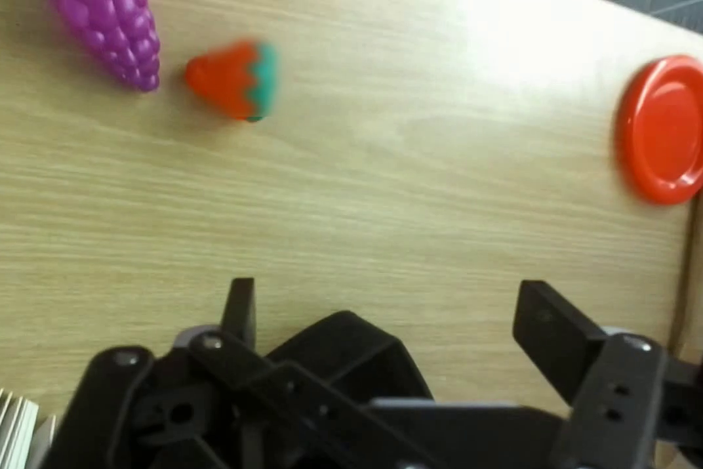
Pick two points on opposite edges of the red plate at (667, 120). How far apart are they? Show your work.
Physical size ≈ 13.2 cm
Opposite edges: (667, 57), (667, 204)
Size in pixels = 204 − 57 = 147 px
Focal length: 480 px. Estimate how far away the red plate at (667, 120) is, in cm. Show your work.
Distance = focal length × physical size / size in pixels = 480 × 13.2 / 147 = 43.1 cm
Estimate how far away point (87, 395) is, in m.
0.096
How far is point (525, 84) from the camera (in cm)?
37.6
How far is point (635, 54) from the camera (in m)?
0.420
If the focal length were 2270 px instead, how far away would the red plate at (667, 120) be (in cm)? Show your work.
Distance = focal length × physical size / size in pixels = 2270 × 13.2 / 147 = 203.8 cm
